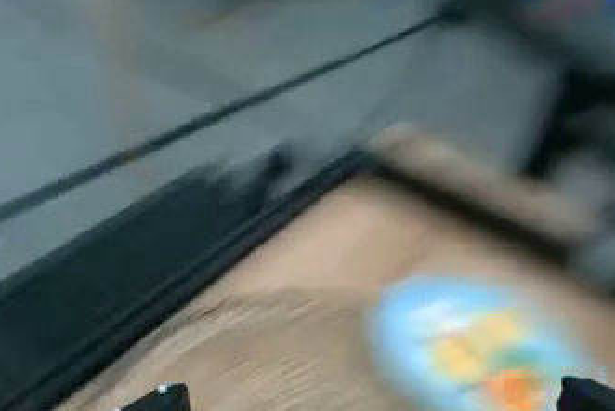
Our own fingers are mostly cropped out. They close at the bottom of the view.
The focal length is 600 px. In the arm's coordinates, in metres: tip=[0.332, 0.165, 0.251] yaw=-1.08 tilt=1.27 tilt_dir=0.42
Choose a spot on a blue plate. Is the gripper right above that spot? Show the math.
Blue plate: at (471, 352)
Going straight down, the gripper lands: below the picture
Error right in the picture ≈ 0.170 m
Error up in the picture ≈ 0.279 m
Picture right, in the arm's axes = (cos(yaw), sin(yaw)) = (cos(-1.08), sin(-1.08)) = (0.471, -0.882)
Picture up, in the arm's axes = (-sin(yaw), cos(yaw)) = (0.882, 0.471)
Move = error right * picture right + error up * picture up = 0.170 * (0.471, -0.882) + 0.279 * (0.882, 0.471) = (0.326, -0.019) m
Goal = tip + move = (0.332, 0.165) + (0.326, -0.019) = (0.658, 0.146) m
Length of the move = sqrt(0.326^2 + (-0.019)^2) = 0.327 m
Lined up (within 0.02 m)? 0.327 >= 0.02, so no
